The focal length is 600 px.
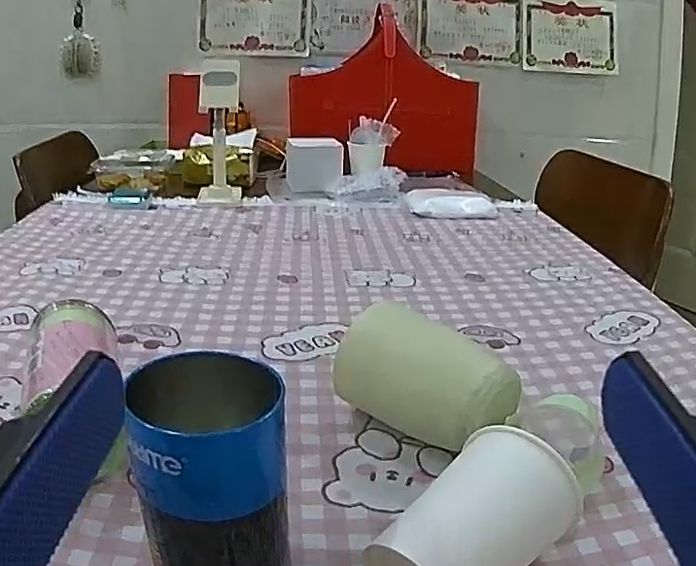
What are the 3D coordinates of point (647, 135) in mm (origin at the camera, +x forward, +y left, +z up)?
(1497, -841, 388)

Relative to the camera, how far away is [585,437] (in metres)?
0.316

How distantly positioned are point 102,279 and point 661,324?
1.932ft

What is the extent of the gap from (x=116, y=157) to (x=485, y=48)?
922 millimetres

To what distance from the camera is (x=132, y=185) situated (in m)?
1.024

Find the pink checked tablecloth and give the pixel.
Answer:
(267, 293)

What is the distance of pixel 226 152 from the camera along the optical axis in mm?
962

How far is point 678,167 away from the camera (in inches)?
89.30

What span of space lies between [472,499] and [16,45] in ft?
5.132

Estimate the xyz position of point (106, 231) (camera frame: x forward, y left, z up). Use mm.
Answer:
(782, 333, 62)

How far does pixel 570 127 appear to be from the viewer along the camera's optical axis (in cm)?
147.6

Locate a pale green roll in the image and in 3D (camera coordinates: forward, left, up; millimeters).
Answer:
(428, 380), at (353, -47, -59)

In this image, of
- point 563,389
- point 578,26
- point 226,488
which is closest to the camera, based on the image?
point 226,488

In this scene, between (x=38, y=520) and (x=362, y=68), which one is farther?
(x=362, y=68)

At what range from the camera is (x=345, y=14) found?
4.407 ft

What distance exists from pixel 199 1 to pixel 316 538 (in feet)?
4.381

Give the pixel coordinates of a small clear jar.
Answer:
(574, 429)

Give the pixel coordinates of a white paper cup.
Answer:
(476, 526)

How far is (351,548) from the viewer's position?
29.4 cm

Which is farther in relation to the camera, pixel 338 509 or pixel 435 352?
pixel 435 352

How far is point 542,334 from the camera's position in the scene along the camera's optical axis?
0.536 m
